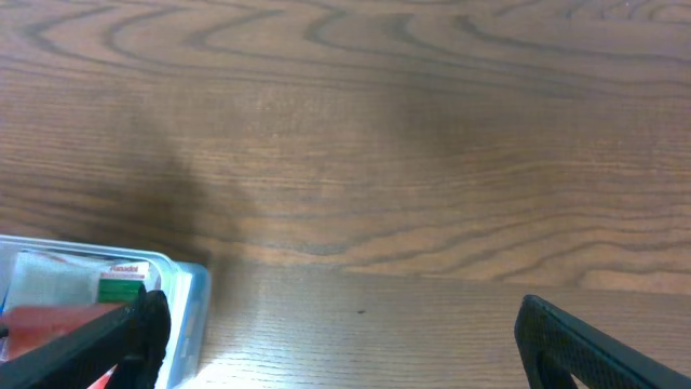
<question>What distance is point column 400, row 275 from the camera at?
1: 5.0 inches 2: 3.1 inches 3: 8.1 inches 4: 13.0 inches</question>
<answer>4</answer>
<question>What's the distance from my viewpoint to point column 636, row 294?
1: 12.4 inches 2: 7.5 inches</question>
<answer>1</answer>
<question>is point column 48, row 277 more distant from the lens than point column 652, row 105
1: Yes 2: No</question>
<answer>2</answer>
